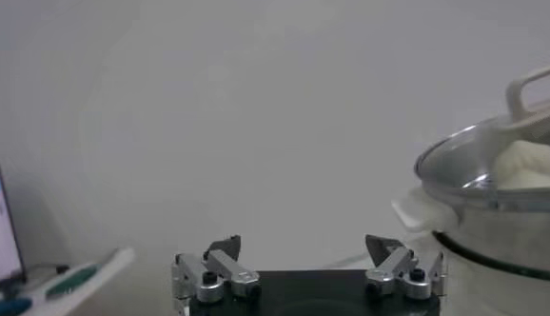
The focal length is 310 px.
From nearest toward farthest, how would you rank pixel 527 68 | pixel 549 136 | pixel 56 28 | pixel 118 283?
pixel 549 136 < pixel 527 68 < pixel 56 28 < pixel 118 283

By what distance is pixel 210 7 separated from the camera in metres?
0.610

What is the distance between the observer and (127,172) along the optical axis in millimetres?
675

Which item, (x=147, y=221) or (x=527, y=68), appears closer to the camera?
(x=527, y=68)

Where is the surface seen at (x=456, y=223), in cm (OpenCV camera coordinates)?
(16.6, 6.0, 27.7)

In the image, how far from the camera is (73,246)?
714mm

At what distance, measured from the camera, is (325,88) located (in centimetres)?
60.2

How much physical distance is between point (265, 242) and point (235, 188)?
0.425 feet

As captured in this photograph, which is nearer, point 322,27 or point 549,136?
point 549,136

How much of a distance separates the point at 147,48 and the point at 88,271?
1.388 ft

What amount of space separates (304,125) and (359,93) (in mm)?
119

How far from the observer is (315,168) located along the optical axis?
626mm

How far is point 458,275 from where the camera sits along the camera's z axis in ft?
0.947

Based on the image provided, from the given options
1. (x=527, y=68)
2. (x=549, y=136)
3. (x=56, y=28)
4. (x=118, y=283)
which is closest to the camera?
(x=549, y=136)

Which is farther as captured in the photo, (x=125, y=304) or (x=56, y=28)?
(x=125, y=304)

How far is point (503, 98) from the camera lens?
0.568 metres

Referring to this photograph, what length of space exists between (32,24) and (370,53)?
67.7cm

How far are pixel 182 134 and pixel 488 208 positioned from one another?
1.814 feet

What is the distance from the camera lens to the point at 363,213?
62.8cm

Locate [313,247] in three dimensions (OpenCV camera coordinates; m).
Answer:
(0.082, 0.189, 0.650)

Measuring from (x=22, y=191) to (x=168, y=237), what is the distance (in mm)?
347

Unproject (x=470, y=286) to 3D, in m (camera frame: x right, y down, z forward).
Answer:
(0.191, 0.125, 0.291)

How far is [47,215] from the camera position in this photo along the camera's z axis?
712 millimetres
